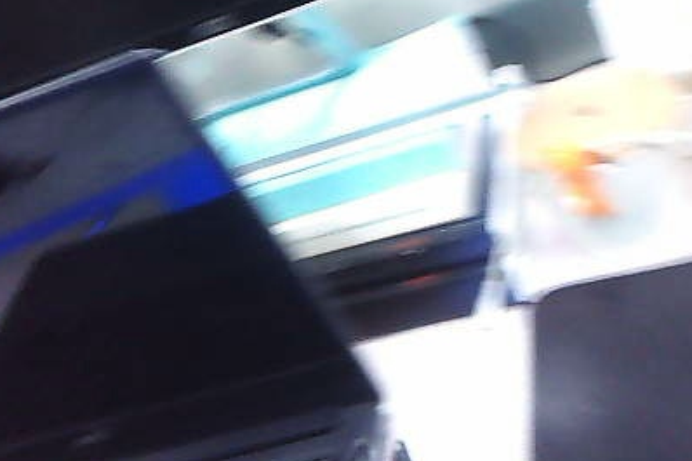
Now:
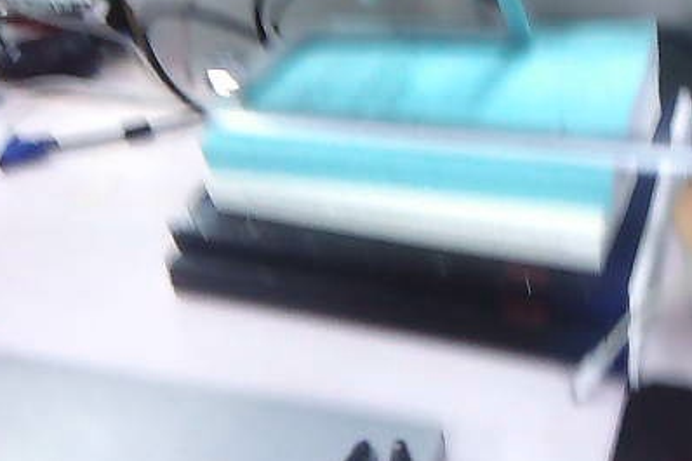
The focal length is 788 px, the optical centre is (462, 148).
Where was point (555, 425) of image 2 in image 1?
[476, 355]
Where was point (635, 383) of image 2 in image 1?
[533, 296]
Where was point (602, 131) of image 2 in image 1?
[434, 106]
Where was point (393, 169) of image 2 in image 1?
[271, 202]
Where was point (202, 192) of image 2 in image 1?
hidden
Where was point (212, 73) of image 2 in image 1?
hidden
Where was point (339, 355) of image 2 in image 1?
hidden
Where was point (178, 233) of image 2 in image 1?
hidden
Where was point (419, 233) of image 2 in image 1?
[314, 249]
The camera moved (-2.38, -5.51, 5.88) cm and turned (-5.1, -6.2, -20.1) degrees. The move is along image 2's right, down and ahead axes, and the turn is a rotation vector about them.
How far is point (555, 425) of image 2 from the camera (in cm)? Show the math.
Same point in image 1: (476, 355)
Lens distortion: small
Corrected for the turn = (476, 355) rotated by (5.1, 6.2, 20.1) degrees = (500, 290)
Shift in y = 290 - 425 = -135 px
Pixels from centre = 290 - 148 = 142 px
Depth = (focal length · move down - pixels from centre · move ahead) / shift = (788 · (-5.51) - 142 · 5.88) / (-135) = (-4341.88 - 834.96) / (-135) = -5176.84 / (-135) = 38.3 cm
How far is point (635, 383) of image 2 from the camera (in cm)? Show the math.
Same point in image 1: (533, 296)
Lens distortion: small
Corrected for the turn = (533, 296) rotated by (5.1, 6.2, 20.1) degrees = (573, 257)
Shift in y = 257 - 383 = -126 px
Pixels from centre = 257 - 148 = 109 px
Depth = (focal length · move down - pixels from centre · move ahead) / shift = (788 · (-5.51) - 109 · 5.88) / (-126) = (-4341.88 - 640.92) / (-126) = -4982.8 / (-126) = 39.5 cm
